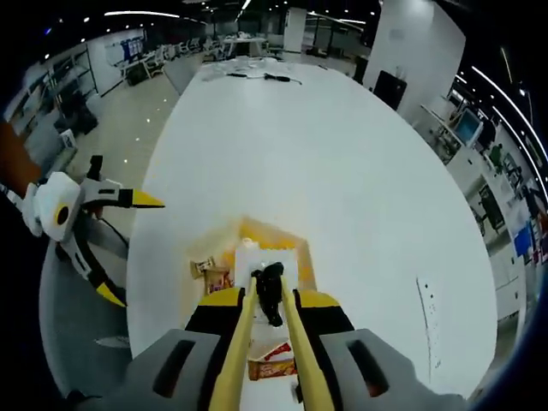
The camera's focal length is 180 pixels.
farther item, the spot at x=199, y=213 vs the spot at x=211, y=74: The spot at x=211, y=74.
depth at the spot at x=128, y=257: 0.262 meters.
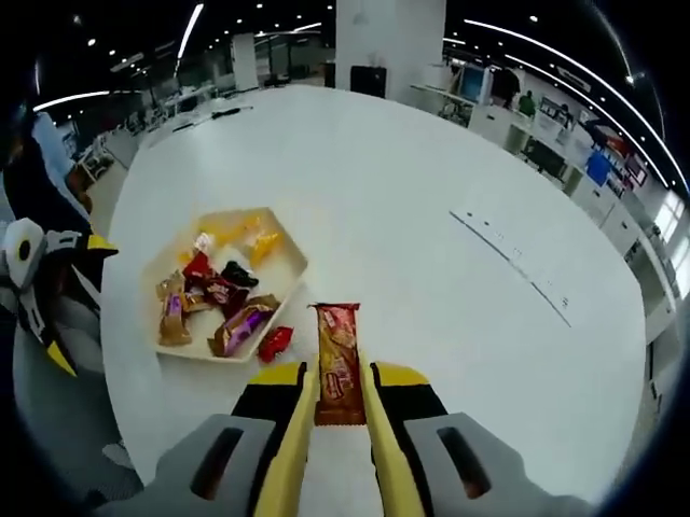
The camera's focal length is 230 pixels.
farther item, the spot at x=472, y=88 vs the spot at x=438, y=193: The spot at x=472, y=88.
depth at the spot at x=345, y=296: 0.243 meters.
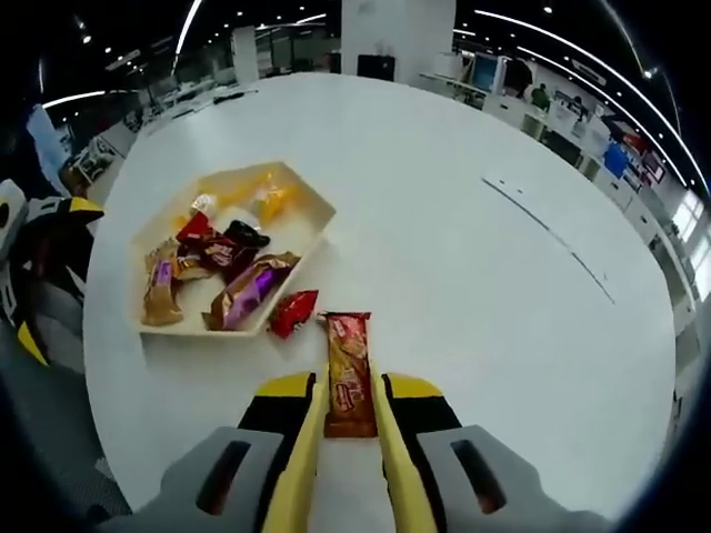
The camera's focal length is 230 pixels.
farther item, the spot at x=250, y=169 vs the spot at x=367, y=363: The spot at x=250, y=169.
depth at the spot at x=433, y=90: 1.975 meters.
